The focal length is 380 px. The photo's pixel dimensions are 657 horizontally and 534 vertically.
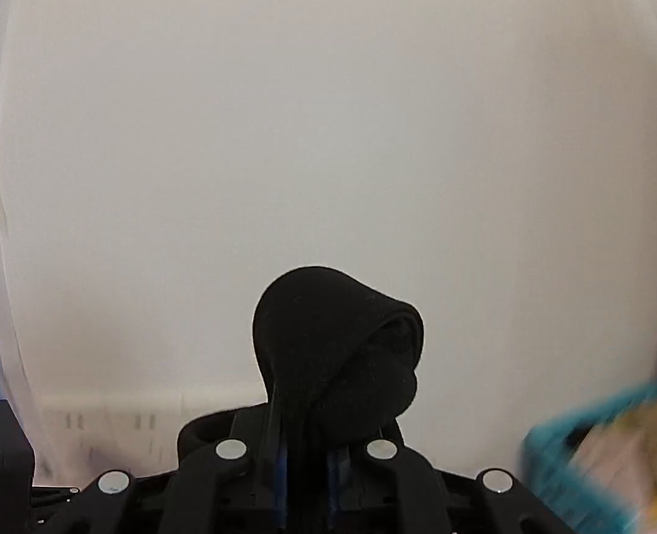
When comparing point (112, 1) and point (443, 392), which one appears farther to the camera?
point (443, 392)

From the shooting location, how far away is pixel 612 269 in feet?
1.434

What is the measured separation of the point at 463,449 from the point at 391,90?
1.341 ft

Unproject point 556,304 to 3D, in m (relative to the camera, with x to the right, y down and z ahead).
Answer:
(0.289, 0.044, 0.413)

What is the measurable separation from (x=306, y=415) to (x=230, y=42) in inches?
12.95

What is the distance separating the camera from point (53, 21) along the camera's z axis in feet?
0.810

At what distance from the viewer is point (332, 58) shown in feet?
1.033

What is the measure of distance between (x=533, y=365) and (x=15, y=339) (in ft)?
1.966

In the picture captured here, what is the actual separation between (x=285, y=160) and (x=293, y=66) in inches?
3.55

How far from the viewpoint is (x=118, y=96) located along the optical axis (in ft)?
0.921

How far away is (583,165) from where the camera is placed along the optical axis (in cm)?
39.9

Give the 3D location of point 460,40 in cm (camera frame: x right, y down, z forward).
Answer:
(14.5, -24.2, 33.5)

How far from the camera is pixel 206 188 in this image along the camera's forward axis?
312mm

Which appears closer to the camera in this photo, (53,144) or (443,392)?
(53,144)

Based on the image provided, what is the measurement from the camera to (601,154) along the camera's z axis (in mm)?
405

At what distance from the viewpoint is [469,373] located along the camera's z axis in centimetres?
39.1

